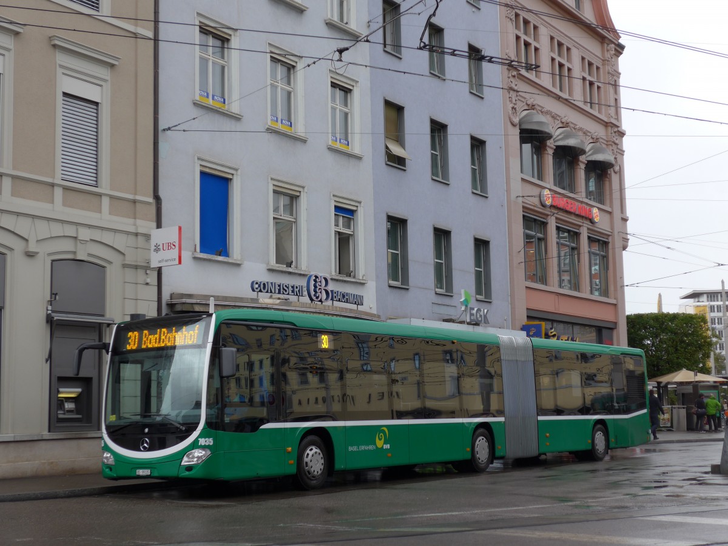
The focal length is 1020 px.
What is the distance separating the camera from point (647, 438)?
2720 cm

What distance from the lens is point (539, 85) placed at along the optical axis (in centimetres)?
3800

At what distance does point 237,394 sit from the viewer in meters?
15.0

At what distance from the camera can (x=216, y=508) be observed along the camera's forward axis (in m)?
13.4

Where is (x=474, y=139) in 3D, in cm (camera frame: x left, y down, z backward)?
(-370, -448, -3422)

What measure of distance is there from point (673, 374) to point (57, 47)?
3084 cm

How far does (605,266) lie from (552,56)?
9.17 meters

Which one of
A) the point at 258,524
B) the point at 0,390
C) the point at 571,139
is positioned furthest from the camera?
the point at 571,139

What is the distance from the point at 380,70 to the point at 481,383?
1178 centimetres

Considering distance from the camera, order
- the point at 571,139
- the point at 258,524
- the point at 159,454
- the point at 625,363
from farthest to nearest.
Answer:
the point at 571,139
the point at 625,363
the point at 159,454
the point at 258,524

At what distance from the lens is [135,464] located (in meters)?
14.8

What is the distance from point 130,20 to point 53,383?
7.72 metres

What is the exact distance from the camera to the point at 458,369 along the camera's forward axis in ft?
67.1

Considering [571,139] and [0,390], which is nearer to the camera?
[0,390]

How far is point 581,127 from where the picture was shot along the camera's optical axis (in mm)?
41656

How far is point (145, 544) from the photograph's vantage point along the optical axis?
9.57 metres

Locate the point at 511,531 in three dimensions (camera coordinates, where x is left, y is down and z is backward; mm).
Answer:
(-1471, 2587, -10172)

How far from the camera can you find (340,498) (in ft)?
47.8

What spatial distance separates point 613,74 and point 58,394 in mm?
32393

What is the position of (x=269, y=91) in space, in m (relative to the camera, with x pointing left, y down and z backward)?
(2.34, -4.47, -25.05)

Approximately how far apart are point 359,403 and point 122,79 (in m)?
8.77

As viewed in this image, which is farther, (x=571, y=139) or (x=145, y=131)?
(x=571, y=139)

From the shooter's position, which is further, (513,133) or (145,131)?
(513,133)
